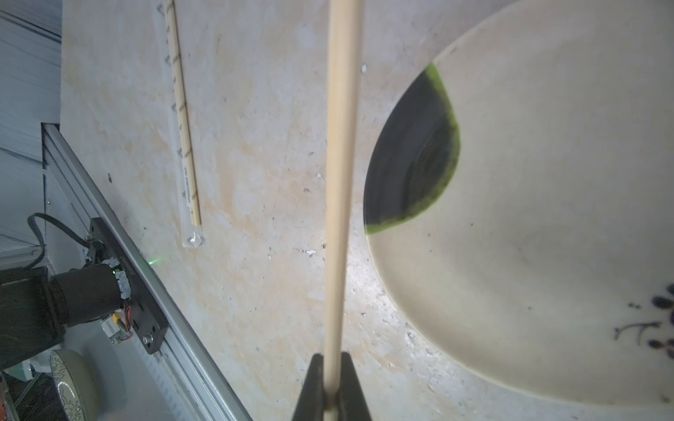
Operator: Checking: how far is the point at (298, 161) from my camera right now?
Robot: 0.169 m
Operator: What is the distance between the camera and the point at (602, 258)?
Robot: 0.098 m
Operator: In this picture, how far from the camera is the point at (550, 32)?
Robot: 0.091 m
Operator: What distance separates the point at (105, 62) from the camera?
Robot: 0.279 m
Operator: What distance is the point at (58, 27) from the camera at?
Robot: 0.334 m
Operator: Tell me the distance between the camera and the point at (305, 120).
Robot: 0.161 m
